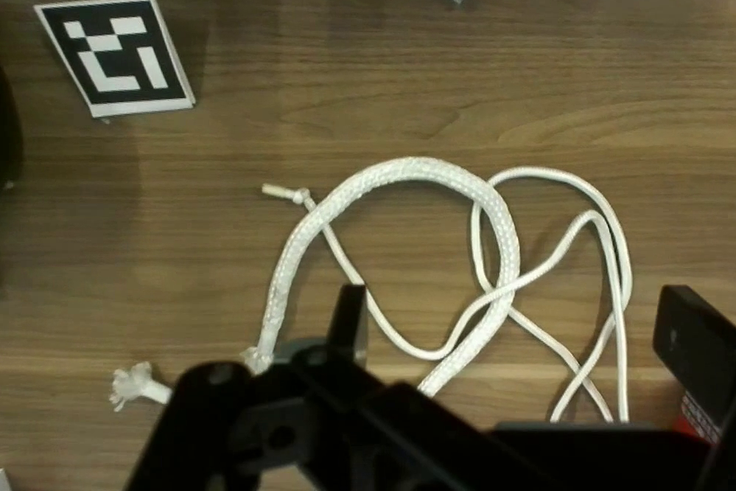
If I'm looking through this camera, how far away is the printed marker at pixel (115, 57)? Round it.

About 31 centimetres.

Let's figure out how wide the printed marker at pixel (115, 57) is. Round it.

About 7 centimetres.

